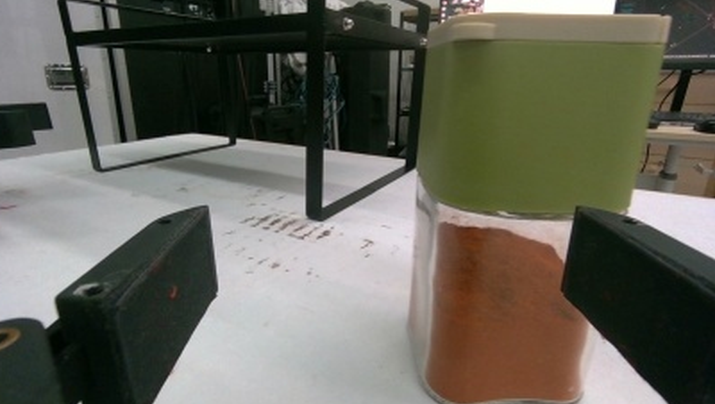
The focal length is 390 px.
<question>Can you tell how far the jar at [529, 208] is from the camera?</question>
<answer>The jar at [529, 208] lies at roughly 10.7 centimeters from the camera.</answer>
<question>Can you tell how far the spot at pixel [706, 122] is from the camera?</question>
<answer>The spot at pixel [706, 122] lies at roughly 104.4 centimeters from the camera.</answer>
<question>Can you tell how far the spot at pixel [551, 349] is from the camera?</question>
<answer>The spot at pixel [551, 349] lies at roughly 12.4 centimeters from the camera.</answer>
